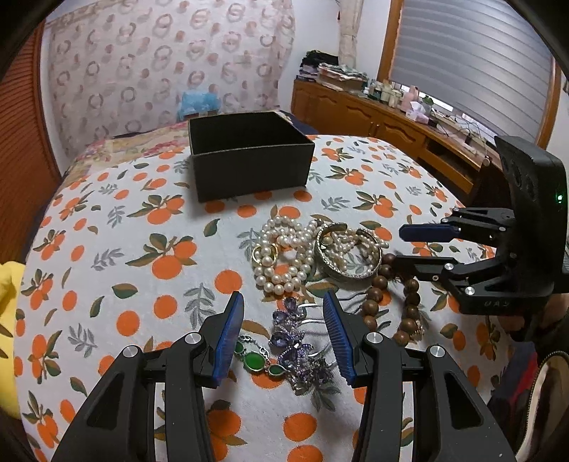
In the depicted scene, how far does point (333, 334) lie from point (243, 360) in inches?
2.53

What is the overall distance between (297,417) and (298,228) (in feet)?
0.514

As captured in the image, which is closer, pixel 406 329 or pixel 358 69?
pixel 406 329

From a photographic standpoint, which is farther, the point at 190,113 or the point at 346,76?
the point at 190,113

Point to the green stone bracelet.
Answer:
(258, 359)

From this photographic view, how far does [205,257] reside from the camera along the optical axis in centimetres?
17.4

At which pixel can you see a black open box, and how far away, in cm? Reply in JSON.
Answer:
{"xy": [249, 156], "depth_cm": 19.8}

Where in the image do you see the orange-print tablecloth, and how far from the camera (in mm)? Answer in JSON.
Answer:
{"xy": [107, 220], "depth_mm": 185}

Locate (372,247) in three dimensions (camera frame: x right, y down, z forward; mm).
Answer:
(81, 5, 191)

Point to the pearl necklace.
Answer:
(285, 256)

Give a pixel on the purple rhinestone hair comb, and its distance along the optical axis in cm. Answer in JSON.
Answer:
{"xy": [295, 341], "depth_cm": 12.7}

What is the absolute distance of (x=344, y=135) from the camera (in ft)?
5.161

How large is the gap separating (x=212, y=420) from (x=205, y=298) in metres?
0.088

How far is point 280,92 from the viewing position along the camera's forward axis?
1885 mm

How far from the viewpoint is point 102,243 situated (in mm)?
165

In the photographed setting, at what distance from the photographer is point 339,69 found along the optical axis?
1311mm

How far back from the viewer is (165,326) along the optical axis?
12.9cm

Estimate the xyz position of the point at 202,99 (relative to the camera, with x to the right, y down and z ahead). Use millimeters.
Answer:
(-733, -1280, 1563)

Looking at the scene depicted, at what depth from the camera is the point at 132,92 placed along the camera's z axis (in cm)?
118.8

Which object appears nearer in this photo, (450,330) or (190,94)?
(450,330)

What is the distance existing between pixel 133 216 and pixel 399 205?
0.326 meters

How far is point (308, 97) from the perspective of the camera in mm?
1782
